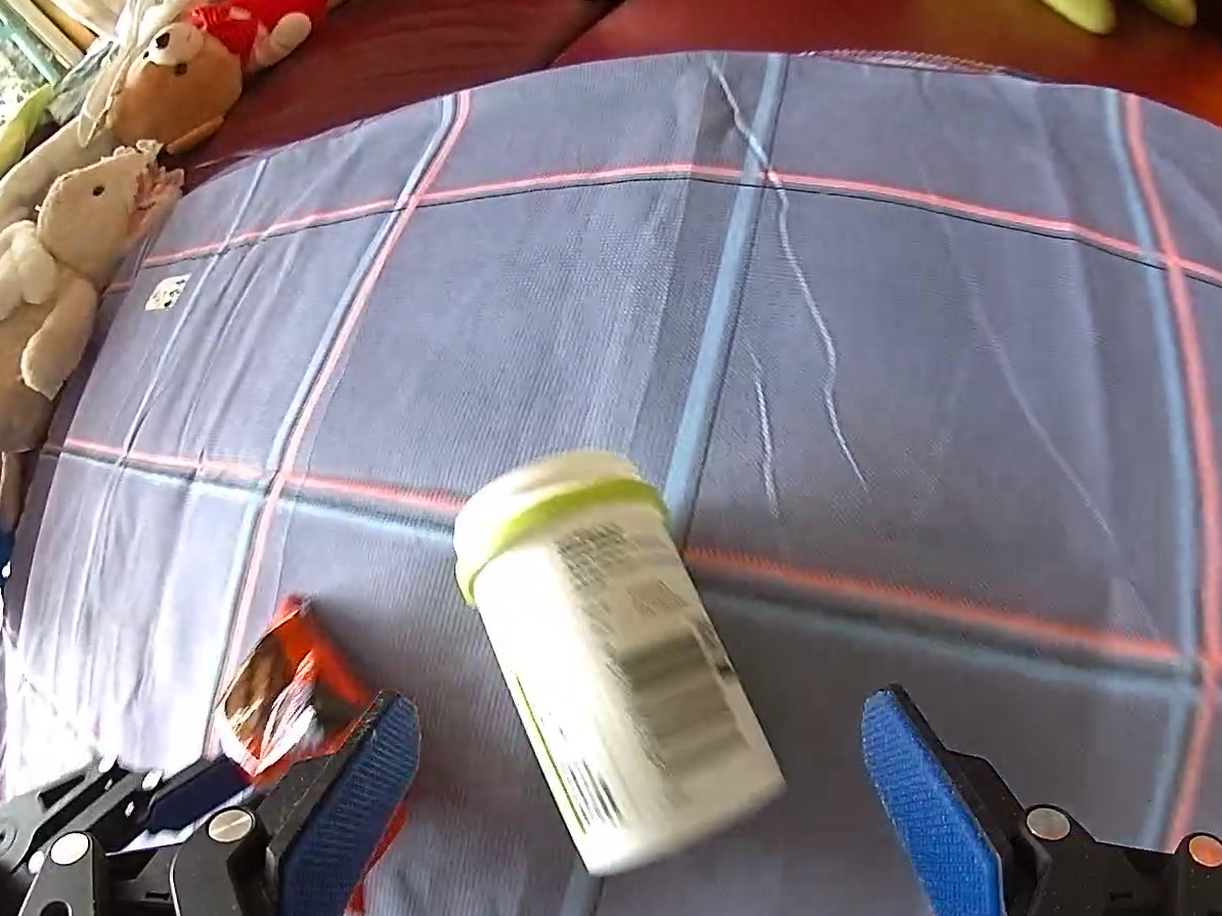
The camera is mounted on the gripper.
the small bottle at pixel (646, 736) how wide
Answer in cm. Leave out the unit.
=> 4.6
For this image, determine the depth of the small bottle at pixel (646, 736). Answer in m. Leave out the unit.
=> 0.119
